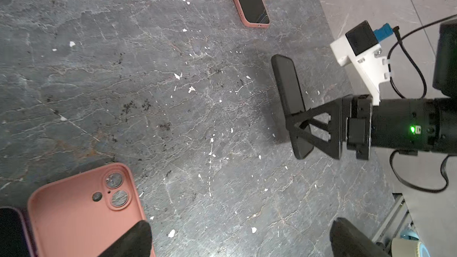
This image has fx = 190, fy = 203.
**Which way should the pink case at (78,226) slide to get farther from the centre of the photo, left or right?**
Left.

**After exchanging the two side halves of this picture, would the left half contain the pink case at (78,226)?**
No.

